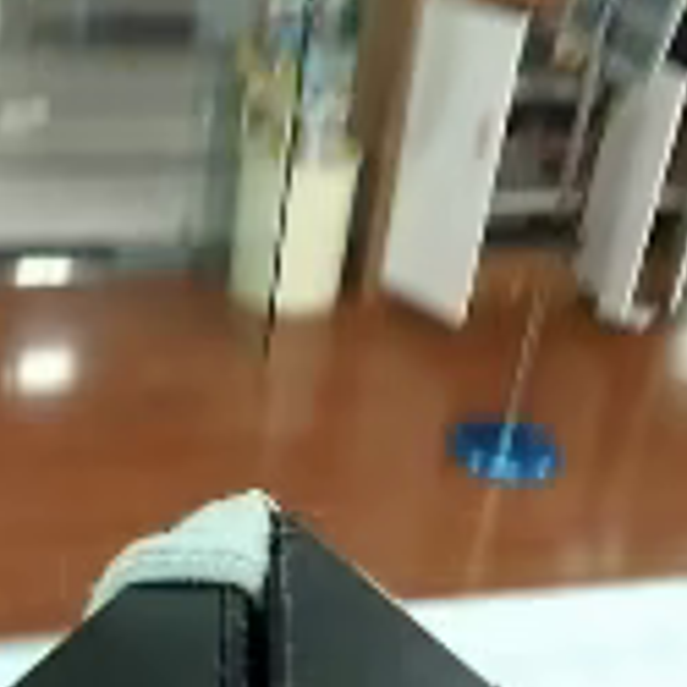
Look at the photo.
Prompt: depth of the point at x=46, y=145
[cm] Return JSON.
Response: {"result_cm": 252.4}

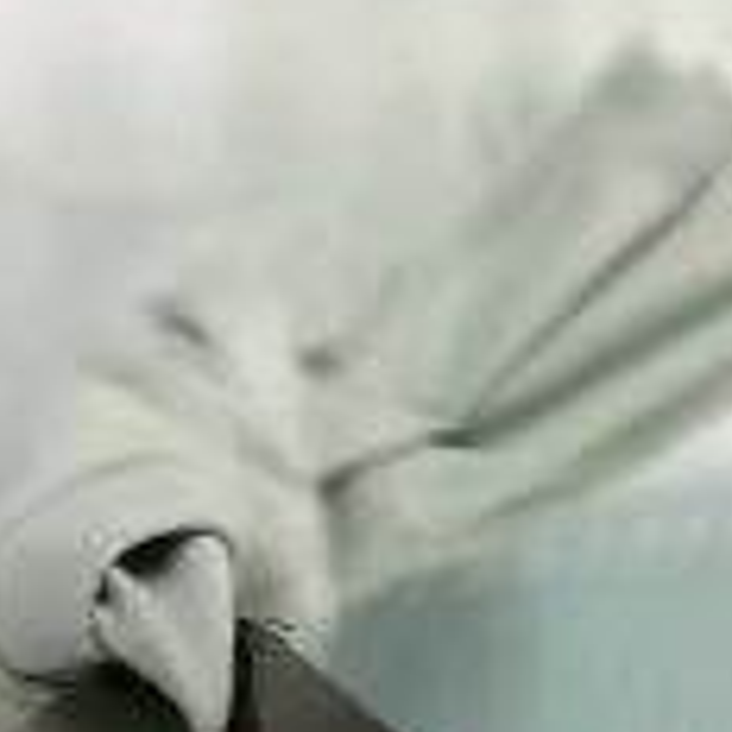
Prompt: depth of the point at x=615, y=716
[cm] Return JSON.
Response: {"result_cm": 64.3}

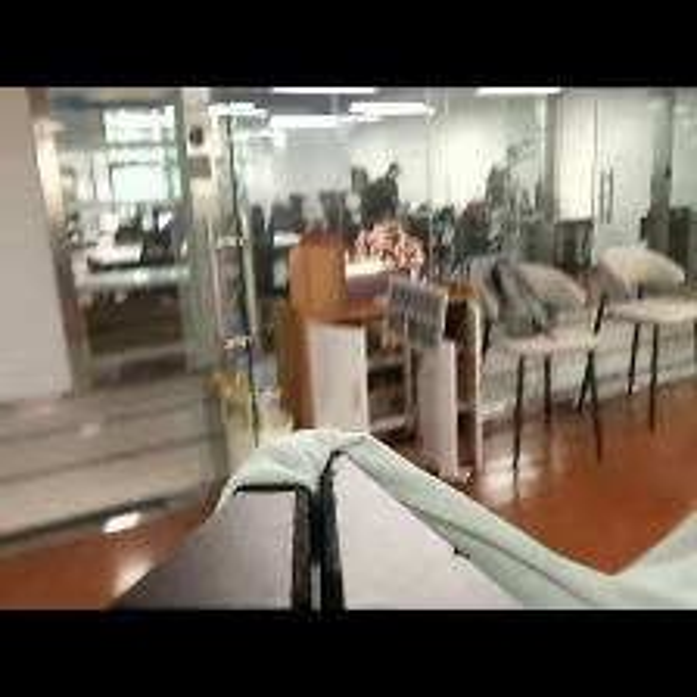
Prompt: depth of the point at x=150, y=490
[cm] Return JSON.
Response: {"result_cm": 257.1}

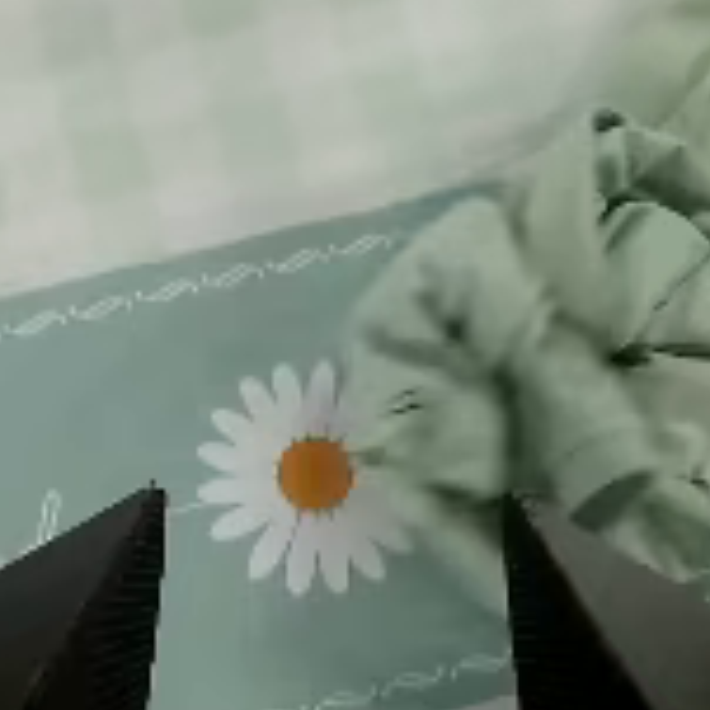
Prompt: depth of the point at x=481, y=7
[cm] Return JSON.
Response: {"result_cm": 62.3}

